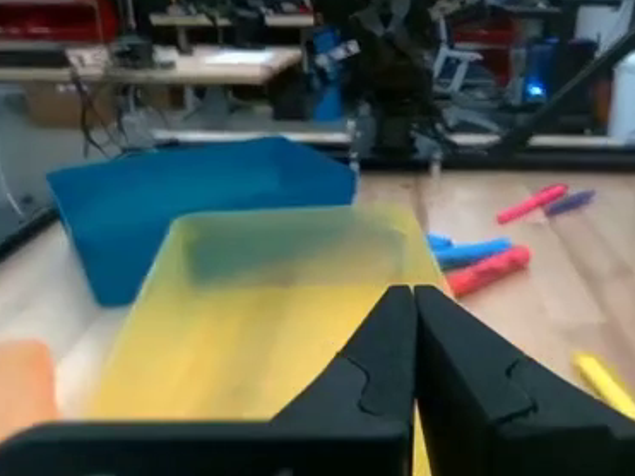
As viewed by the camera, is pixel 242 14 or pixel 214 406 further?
pixel 242 14

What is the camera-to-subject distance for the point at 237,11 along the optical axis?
4436 millimetres

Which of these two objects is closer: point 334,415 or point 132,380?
point 334,415

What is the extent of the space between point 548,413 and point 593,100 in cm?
74.6

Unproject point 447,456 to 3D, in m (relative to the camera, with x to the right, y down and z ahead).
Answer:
(0.018, 0.030, 0.077)

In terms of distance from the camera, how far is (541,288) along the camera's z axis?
45.2 centimetres

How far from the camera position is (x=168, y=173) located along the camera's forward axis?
24.31 inches

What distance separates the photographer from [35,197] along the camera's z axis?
3132 mm

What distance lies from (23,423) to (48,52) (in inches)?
86.49

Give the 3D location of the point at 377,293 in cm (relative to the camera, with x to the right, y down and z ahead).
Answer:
(5.0, 4.5, 45.5)

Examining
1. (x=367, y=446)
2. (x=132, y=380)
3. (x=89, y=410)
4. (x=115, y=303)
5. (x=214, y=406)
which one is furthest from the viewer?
(x=115, y=303)

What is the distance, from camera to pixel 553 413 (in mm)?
58

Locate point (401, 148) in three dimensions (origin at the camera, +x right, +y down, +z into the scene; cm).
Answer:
(11.4, -12.1, 73.5)

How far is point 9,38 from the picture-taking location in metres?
5.155

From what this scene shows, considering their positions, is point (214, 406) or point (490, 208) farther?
point (490, 208)

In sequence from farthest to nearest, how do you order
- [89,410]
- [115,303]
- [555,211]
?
[555,211]
[115,303]
[89,410]

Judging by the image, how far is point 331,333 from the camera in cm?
40.8

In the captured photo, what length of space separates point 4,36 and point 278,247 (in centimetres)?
571.7

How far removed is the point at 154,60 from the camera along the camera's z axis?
2.141m

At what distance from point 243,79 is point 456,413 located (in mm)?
2025

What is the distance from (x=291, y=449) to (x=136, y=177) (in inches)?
23.72

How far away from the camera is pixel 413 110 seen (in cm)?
71.8

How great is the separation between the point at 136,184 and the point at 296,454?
60.4cm
